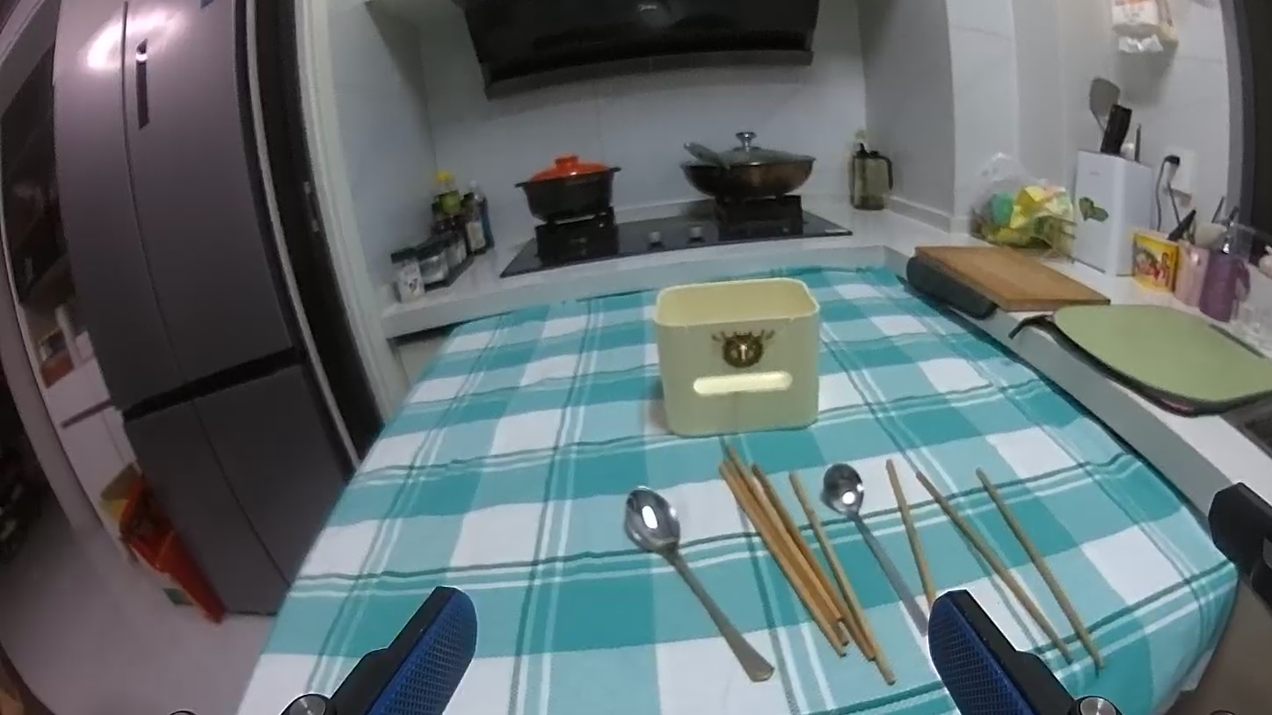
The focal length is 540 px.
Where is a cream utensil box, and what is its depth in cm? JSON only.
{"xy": [739, 347], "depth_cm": 50.3}
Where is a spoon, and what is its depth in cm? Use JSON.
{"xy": [651, 522], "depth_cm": 42.5}
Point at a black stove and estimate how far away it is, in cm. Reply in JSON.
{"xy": [578, 240], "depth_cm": 116.4}
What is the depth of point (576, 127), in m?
1.289
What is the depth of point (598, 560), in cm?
41.5
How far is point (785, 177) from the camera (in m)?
1.101
